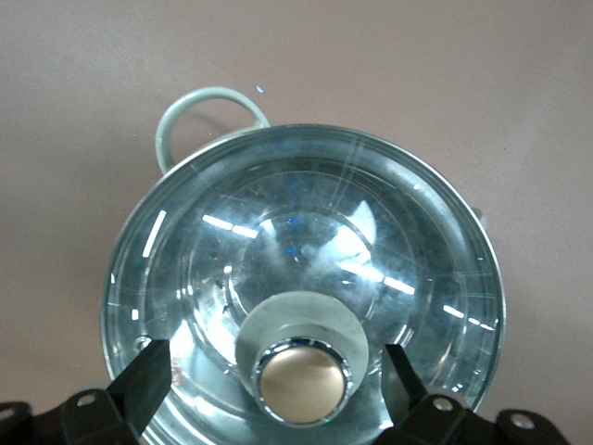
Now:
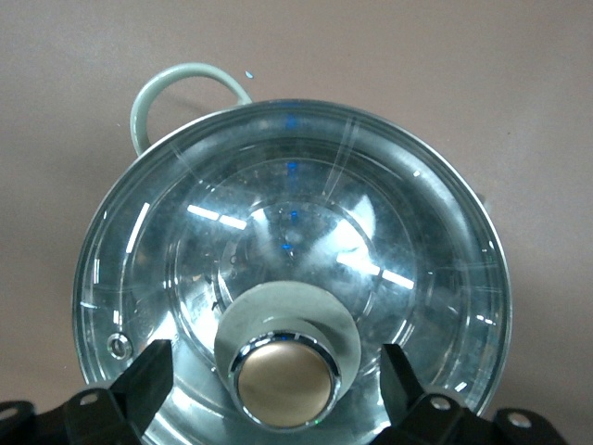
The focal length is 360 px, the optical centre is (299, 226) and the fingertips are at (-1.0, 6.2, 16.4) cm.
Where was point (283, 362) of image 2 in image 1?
[301, 365]
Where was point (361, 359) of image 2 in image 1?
[369, 362]
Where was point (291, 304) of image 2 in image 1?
[306, 312]
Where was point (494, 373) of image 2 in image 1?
[488, 375]
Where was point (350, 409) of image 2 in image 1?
[357, 407]
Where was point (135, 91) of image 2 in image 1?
[151, 104]
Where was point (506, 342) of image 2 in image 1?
[500, 347]
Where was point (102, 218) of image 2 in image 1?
[130, 230]
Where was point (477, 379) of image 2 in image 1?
[472, 381]
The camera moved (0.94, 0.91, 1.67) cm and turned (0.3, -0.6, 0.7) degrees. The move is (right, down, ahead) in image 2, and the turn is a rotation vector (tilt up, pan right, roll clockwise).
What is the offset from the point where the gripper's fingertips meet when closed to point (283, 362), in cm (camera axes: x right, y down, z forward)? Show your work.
In image 1: (301, 365)
Lens distortion: small
With the camera's turn undone = (301, 365) rotated by (-0.3, 0.6, -0.7) degrees = (306, 367)
Parallax in x = 306 - 283 = 23 px
Pixels from centre = 306 - 299 = 7 px
Depth = (focal length * move right - pixels from centre * move ahead) / parallax = (360 * 0.94 - 7 * 1.67) / 23 = (338.4 - 11.69) / 23 = 326.71 / 23 = 14.2 cm
Right of the camera = (x - centre x) * depth / focal length = (283 - 299) * 14.2 / 360 = -0.6 cm
Down from the camera = (y - centre y) * depth / focal length = (362 - 226) * 14.2 / 360 = 5.4 cm
Offset = (right, down, depth) - fingertips = (-0.6, 5.4, 14.2) - (-1.0, 6.2, 16.4) = (0.4, -0.8, -2.2) cm
Would closing now pinch that exact spot? maybe
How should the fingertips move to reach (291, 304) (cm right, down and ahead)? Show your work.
In image 1: (306, 312)
Lens distortion: small
With the camera's turn undone = (306, 312) rotated by (-0.3, 0.6, -0.7) degrees = (311, 314)
Parallax in x = 311 - 291 = 20 px
Pixels from centre = 311 - 299 = 12 px
Depth = (focal length * move right - pixels from centre * move ahead) / parallax = (360 * 0.94 - 12 * 1.67) / 20 = (338.4 - 20.04) / 20 = 318.36 / 20 = 15.9 cm
Right of the camera = (x - centre x) * depth / focal length = (291 - 299) * 15.9 / 360 = -0.4 cm
Down from the camera = (y - centre y) * depth / focal length = (304 - 226) * 15.9 / 360 = 3.4 cm
Offset = (right, down, depth) - fingertips = (-0.4, 3.4, 15.9) - (-1.0, 6.2, 16.4) = (0.6, -2.8, -0.5) cm
Would closing now pinch that exact spot? no
